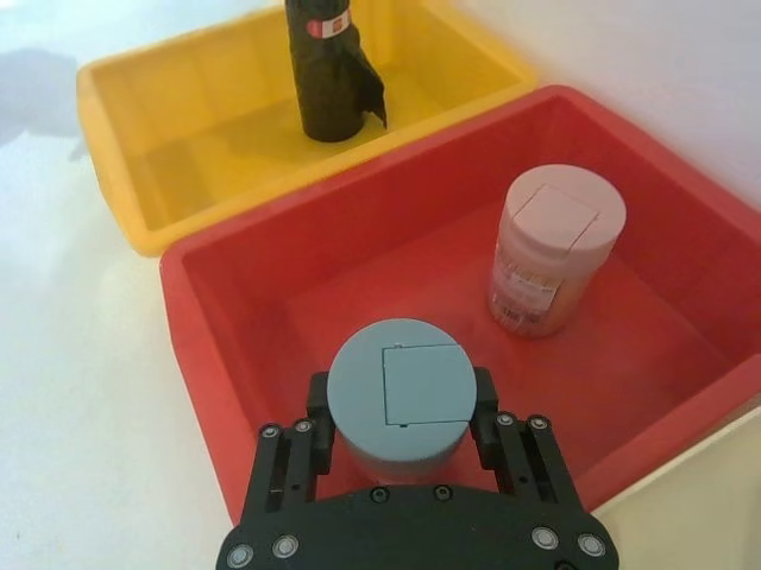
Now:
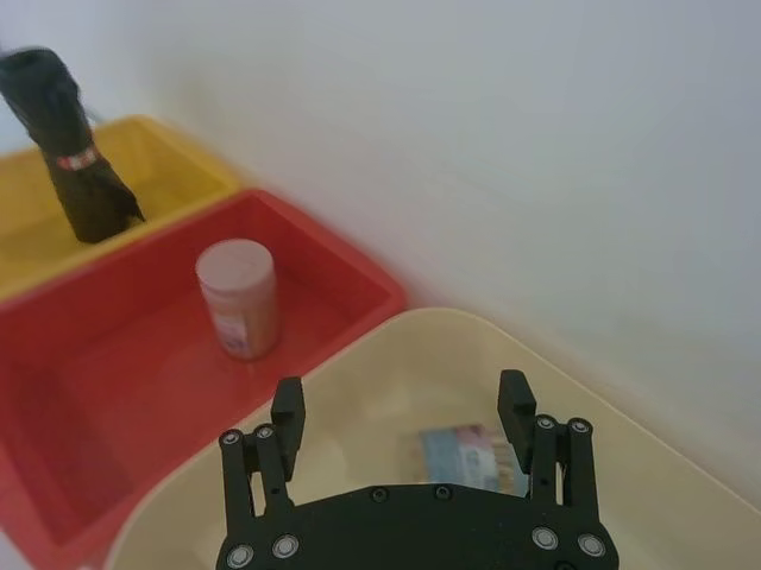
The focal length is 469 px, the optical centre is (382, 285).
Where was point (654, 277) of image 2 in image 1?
out of view
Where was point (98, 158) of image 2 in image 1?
[349, 23]
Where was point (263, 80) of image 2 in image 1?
out of view
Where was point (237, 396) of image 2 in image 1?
[510, 389]
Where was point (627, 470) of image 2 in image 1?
out of view
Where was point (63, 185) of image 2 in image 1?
[305, 60]
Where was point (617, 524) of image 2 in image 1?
out of view
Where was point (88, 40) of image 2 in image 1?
out of view
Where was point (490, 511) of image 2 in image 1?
on the gripper
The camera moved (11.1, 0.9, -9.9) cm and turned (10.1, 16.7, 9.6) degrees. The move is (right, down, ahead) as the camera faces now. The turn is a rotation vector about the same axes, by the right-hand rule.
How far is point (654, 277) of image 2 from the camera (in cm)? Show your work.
Same point in image 1: out of view, so can't triangulate
Depth by eye ~ 22.7 cm
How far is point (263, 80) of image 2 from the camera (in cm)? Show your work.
Same point in image 1: out of view, so can't triangulate
Depth by eye ~ 34.3 cm
